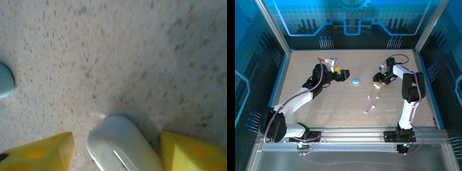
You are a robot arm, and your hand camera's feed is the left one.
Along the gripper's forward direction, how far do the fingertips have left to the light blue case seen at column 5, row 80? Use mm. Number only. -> 65
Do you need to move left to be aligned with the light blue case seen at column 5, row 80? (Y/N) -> Y
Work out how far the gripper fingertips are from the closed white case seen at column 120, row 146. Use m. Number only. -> 0.006
